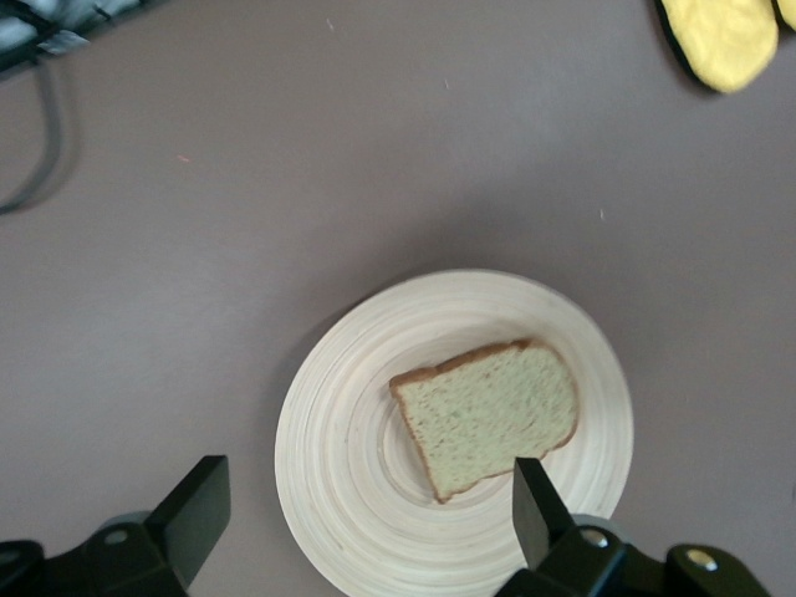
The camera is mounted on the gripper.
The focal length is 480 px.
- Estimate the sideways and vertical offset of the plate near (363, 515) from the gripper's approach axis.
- 0.9 inches left; 5.7 inches down.
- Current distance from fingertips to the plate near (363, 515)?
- About 11.1 inches.
